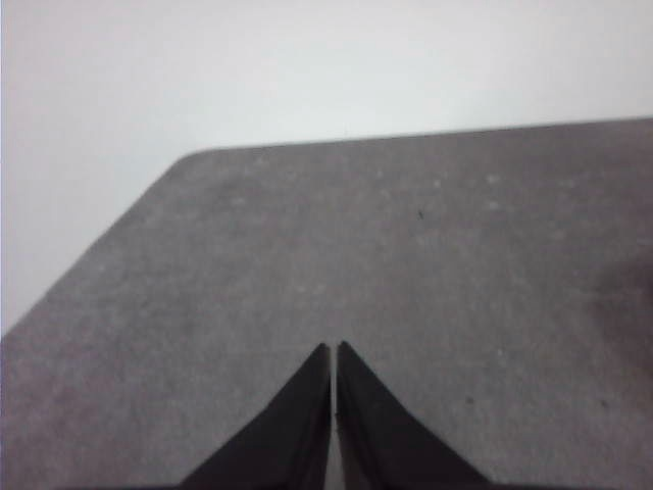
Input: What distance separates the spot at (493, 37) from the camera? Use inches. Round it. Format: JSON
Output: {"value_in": 25}
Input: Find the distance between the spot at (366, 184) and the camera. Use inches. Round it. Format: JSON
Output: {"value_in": 22}
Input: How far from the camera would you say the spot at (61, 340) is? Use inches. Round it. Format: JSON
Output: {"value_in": 14}
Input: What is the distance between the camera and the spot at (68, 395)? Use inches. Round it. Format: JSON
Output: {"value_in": 12}
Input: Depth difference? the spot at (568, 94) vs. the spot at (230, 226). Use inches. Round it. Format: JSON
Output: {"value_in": 7}
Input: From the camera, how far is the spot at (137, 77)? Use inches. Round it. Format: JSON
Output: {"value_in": 27}
